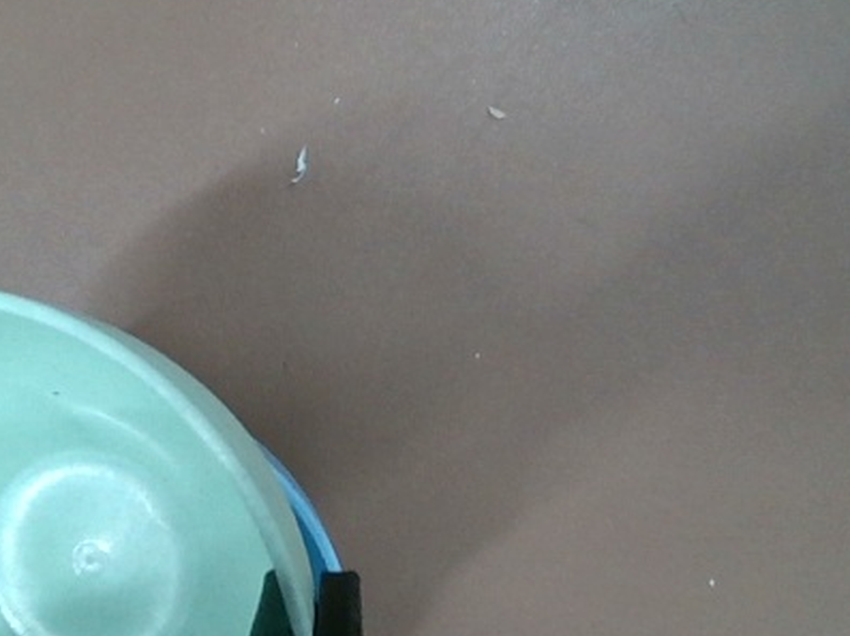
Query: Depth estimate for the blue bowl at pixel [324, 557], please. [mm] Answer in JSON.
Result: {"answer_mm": 199}
